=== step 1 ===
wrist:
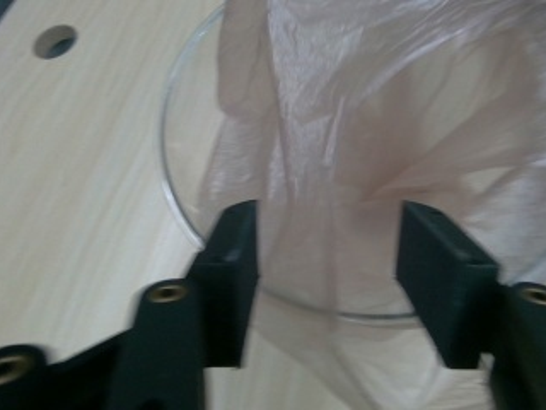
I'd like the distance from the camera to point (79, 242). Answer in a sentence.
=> The camera sees point (79, 242) at a depth of 315 mm.
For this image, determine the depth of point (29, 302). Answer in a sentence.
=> Measured from the camera, point (29, 302) is 301 mm away.
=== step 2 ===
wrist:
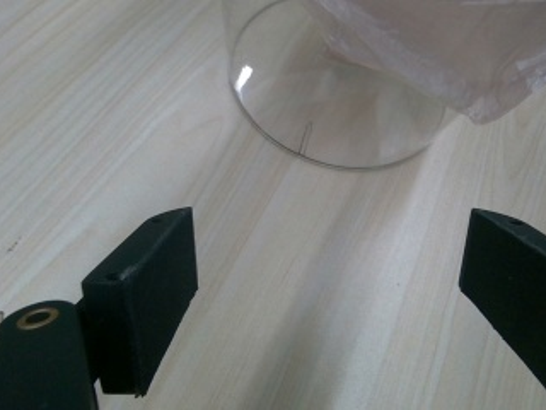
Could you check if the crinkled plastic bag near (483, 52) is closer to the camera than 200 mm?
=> yes
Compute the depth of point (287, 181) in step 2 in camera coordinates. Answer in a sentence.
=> The camera is separated from point (287, 181) in step 2 by 199 mm.
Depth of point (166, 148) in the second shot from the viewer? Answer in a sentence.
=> Point (166, 148) in the second shot appears at a camera distance of 202 mm.
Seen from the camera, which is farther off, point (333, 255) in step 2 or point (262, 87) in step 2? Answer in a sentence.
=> Out of point (333, 255) in step 2 and point (262, 87) in step 2, the one further from the camera is point (262, 87) in step 2.
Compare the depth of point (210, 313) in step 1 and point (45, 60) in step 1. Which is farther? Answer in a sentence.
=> Looking at point (210, 313) in step 1 and point (45, 60) in step 1, the one further back is point (45, 60) in step 1.
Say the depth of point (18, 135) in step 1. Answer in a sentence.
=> In camera coordinates, point (18, 135) in step 1 has a depth of 373 mm.
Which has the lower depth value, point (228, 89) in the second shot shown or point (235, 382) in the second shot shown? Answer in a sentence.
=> Of point (228, 89) in the second shot shown and point (235, 382) in the second shot shown, nearest the camera position is point (235, 382) in the second shot shown.
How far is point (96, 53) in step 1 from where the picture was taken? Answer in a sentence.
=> Point (96, 53) in step 1 sits 402 mm from the camera.
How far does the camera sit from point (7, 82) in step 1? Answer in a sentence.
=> Point (7, 82) in step 1 lies at roughly 405 mm from the camera.
